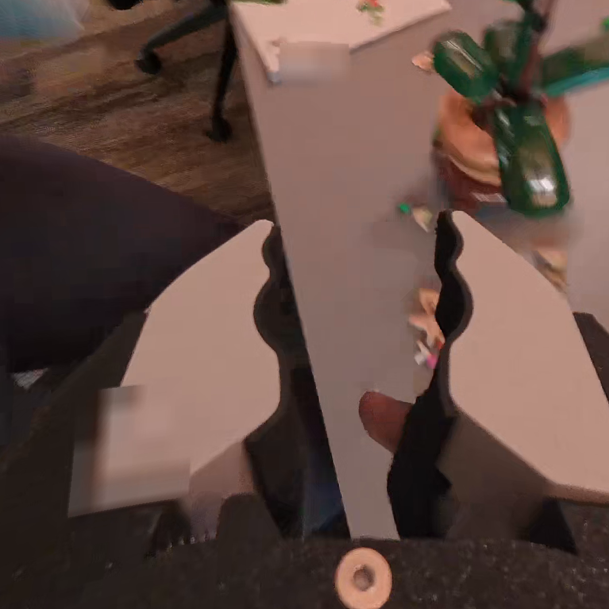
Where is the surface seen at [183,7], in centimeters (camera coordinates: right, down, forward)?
(-39.8, -101.9, 155.6)

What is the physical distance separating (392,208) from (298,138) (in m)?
0.107

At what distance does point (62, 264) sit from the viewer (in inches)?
14.06

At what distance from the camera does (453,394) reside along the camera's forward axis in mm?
73

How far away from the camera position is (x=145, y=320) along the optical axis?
0.311 feet

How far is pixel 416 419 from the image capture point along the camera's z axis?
250mm

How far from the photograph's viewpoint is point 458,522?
8.87 inches

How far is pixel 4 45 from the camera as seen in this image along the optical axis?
5.502 ft

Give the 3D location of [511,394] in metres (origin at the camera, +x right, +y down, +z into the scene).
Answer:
(0.034, 0.014, 0.072)

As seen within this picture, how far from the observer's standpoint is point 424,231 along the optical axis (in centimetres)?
32.9

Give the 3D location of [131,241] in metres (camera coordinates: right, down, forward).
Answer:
(-0.139, -0.056, 0.408)

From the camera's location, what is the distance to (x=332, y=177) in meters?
0.363

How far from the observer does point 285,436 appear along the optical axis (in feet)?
0.246
